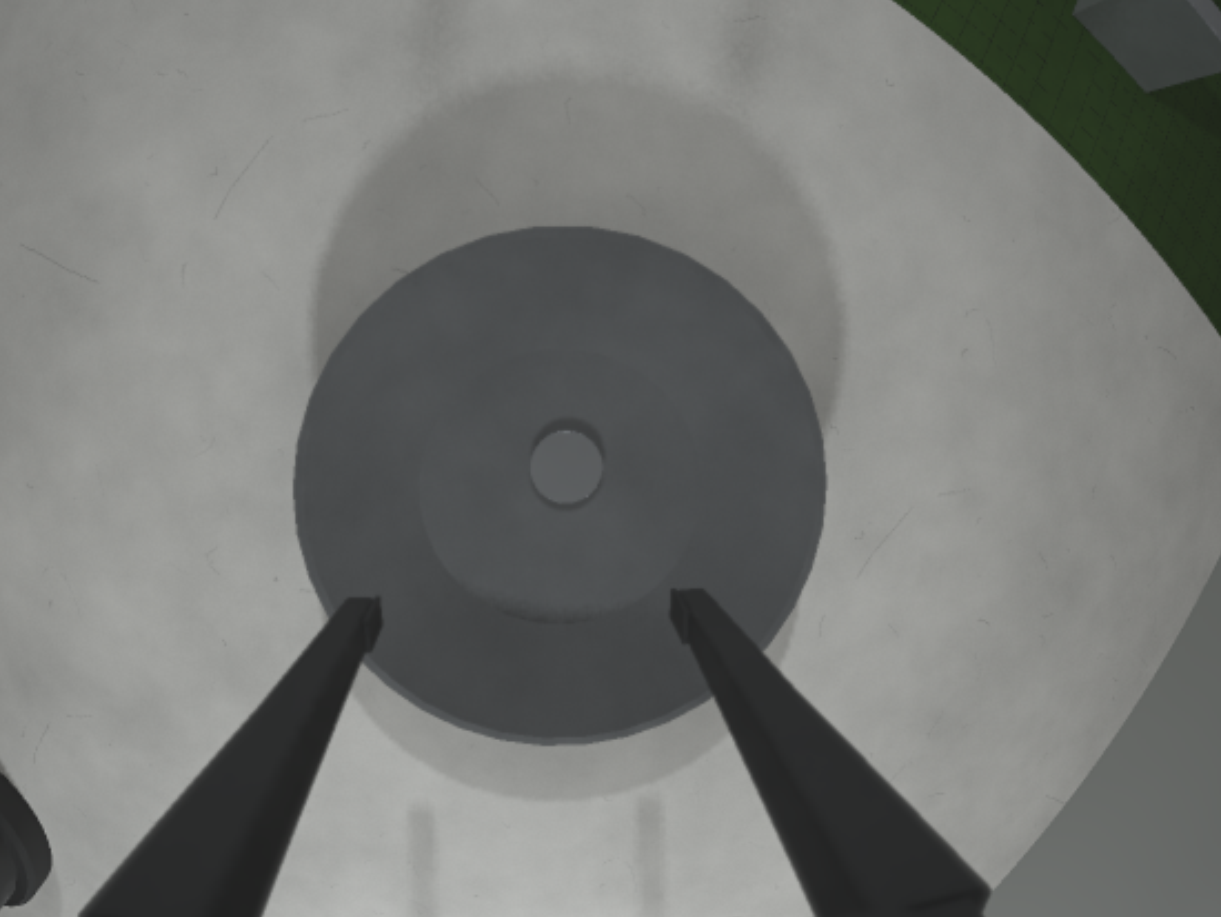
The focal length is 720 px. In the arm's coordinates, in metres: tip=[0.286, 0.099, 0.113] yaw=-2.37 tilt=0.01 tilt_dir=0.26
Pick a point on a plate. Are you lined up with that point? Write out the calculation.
Plate: at (518, 562)
Where the gripper would land: (525, 535)
Offset right in the picture ≈ -0.002 m
Offset up in the picture ≈ -0.009 m
Picture right, in the arm's axes = (cos(yaw), sin(yaw)) = (cos(-2.37), sin(-2.37)) = (-0.717, -0.697)
Picture up, in the arm's axes = (-sin(yaw), cos(yaw)) = (0.697, -0.717)
Move = offset right * picture right + offset up * picture up = -0.002 * (-0.717, -0.697) + (-0.009) * (0.697, -0.717) = (-0.005, 0.008) m
Goal = tip + move = (0.286, 0.099) + (-0.005, 0.008) = (0.281, 0.107) m
Distance to move = sqrt((-0.005)^2 + 0.008^2) = 0.009 m
Lined up (within 0.02 m)? 0.009 < 0.02, so yes
